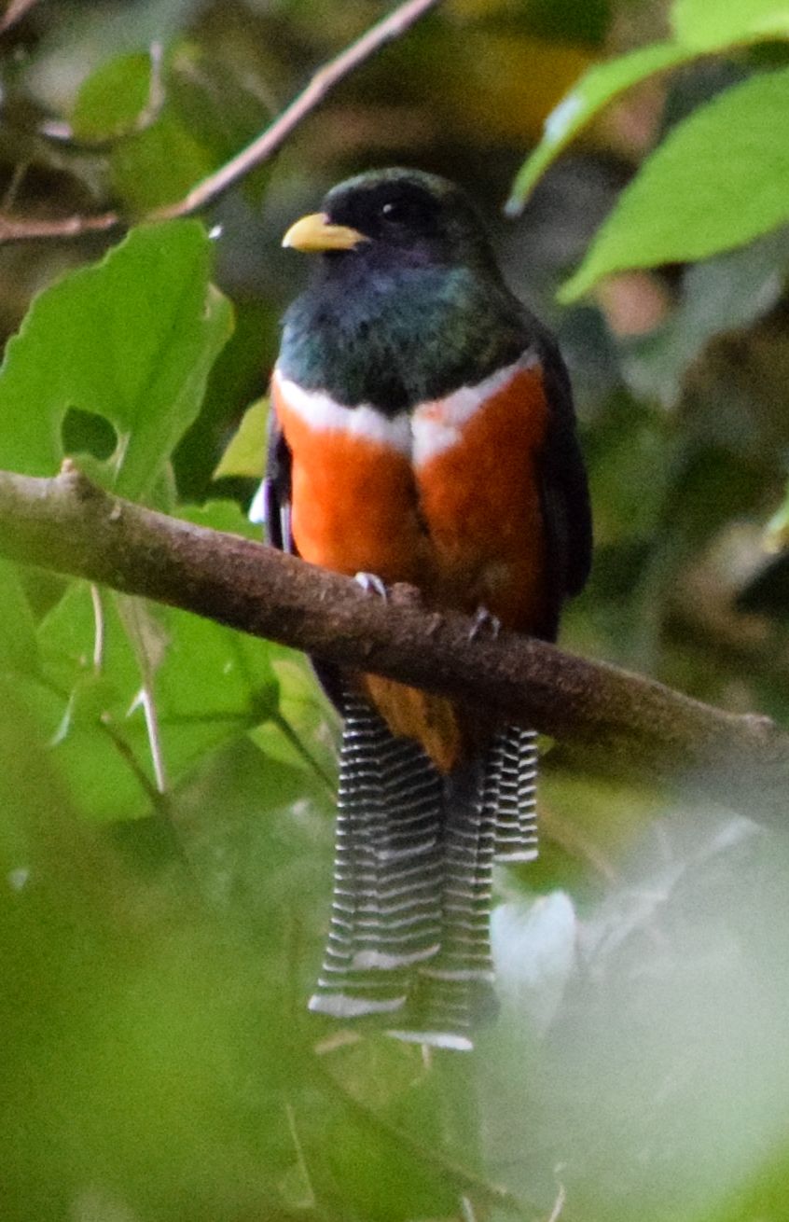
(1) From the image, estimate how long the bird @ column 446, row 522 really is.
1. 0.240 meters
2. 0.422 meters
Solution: 1
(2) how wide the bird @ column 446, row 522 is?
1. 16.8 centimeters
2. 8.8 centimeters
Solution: 2
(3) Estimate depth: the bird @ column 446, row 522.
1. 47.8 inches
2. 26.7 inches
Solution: 2
